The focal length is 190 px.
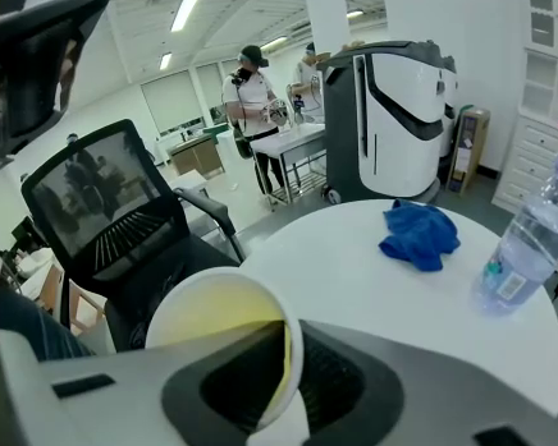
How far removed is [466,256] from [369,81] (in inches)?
37.38

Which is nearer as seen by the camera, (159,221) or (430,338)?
(430,338)

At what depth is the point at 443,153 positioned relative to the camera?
120.1 centimetres

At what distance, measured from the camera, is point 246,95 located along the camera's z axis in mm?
1476

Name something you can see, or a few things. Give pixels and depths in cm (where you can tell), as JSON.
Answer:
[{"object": "plastic water bottle", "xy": [530, 237]}, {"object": "dark office chair", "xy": [120, 220], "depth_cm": 58.0}, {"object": "cup", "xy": [207, 316]}, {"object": "blue cloth", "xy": [417, 234], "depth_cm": 22.7}]

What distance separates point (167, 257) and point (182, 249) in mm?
68

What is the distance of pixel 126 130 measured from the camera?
1.832ft

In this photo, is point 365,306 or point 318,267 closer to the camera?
point 365,306

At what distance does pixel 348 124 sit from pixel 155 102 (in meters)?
5.76

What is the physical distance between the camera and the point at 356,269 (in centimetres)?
25.9

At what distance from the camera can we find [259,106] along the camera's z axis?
153.7 centimetres

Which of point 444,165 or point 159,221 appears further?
point 444,165

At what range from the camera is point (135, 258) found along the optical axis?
2.073ft

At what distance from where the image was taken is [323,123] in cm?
197.8

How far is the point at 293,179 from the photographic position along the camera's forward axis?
196.9 cm

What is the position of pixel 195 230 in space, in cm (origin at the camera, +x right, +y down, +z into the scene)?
(-64.0, 5.8, 140.7)

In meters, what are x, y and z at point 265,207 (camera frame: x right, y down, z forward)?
(-0.150, -0.172, 2.137)

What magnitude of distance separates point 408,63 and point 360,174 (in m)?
0.66
